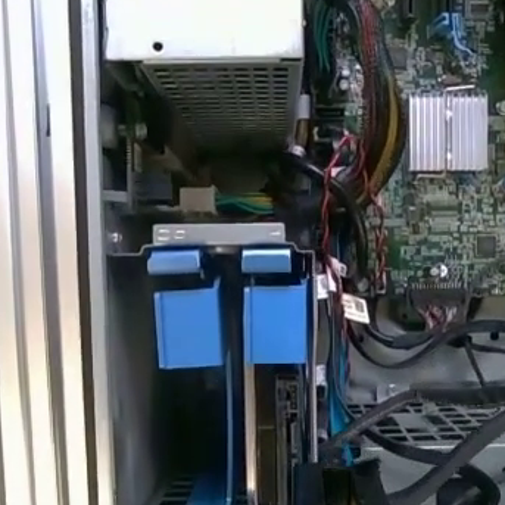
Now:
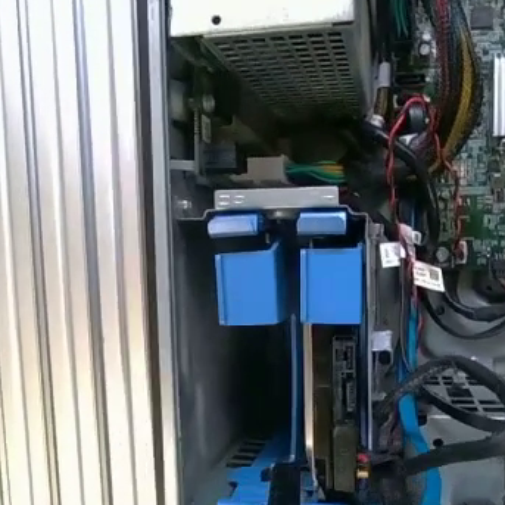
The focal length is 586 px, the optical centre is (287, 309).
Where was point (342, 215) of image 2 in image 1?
[287, 252]
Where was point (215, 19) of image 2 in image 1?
[156, 46]
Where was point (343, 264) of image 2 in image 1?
[289, 302]
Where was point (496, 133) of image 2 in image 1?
[412, 168]
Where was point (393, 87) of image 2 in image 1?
[313, 119]
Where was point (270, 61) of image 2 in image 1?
[207, 90]
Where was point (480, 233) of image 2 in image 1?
[398, 263]
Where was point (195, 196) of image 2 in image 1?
[123, 228]
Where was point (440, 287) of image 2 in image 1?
[365, 319]
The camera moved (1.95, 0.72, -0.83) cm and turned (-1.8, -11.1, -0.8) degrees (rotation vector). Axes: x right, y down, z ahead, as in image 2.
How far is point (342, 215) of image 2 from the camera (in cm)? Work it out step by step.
Same point in image 1: (287, 252)
Lens distortion: small
With the camera's turn undone = (287, 252) rotated by (1.8, 11.1, 0.8) degrees = (403, 233)
Disparity in x = 403 - 342 = 61 px
Pixels from centre = 403 - 287 = 116 px
Depth = (focal length · move right - pixels from centre · move ahead) / disparity = (586 · 1.95 - 116 · (-0.83)) / 61 = (1142.7 - (-96.28)) / 61 = 1238.98 / 61 = 20.3 cm
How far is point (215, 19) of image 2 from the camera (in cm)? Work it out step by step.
Same point in image 1: (156, 46)
Lens distortion: small
With the camera's turn undone = (156, 46) rotated by (1.8, 11.1, 0.8) degrees = (274, 29)
Disparity in x = 274 - 215 = 59 px
Pixels from centre = 274 - 287 = -13 px
Depth = (focal length · move right - pixels from centre · move ahead) / disparity = (586 · 1.95 - (-13) · (-0.83)) / 59 = (1142.7 - 10.79) / 59 = 1131.91 / 59 = 19.2 cm
